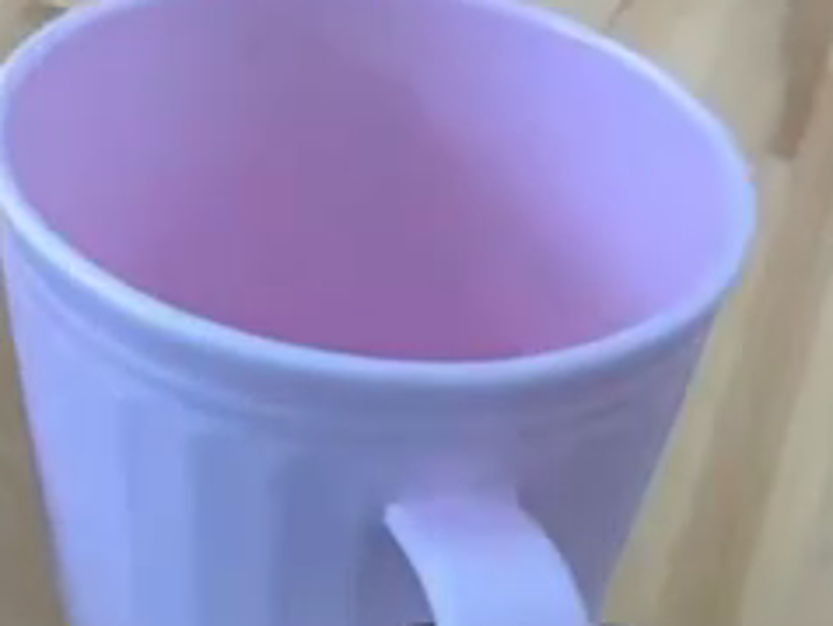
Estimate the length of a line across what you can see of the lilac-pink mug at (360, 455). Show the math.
Real size ≈ 6.9 cm
Edge pixels: (17, 373), (630, 521)
Size in the image = √((630 − 17)² + (521 − 373)²) = 631 px
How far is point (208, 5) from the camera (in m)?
0.14
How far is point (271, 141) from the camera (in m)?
0.16
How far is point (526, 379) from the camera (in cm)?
10.3
